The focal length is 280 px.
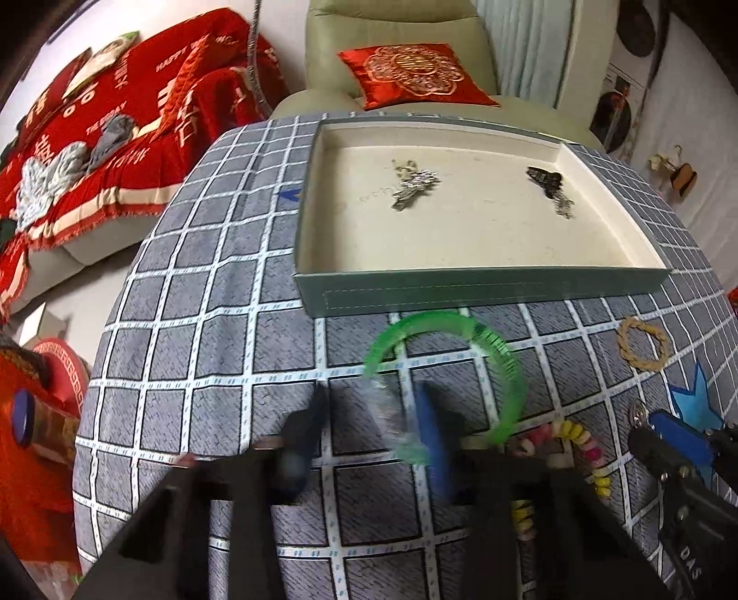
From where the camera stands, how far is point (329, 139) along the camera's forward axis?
247mm

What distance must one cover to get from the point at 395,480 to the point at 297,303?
4.17 inches

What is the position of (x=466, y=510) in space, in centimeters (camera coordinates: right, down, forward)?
(4.1, 8.5, 9.9)

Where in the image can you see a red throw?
[142, 90]

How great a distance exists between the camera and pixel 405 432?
12.0 cm

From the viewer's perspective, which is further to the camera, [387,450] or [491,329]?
[491,329]

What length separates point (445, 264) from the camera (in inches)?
6.59

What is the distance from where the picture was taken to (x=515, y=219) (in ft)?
0.636

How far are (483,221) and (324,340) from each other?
0.466ft

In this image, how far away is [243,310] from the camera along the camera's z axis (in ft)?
0.510

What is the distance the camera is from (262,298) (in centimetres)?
16.0

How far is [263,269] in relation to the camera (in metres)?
0.172

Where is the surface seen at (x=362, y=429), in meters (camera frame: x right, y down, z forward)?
(-0.004, 0.051, 0.121)

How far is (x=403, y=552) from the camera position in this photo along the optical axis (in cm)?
9.0

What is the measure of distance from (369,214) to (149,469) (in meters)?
0.217

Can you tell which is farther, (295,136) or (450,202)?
(295,136)

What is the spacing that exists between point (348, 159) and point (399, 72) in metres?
0.685

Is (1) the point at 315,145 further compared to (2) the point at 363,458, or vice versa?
(1) the point at 315,145
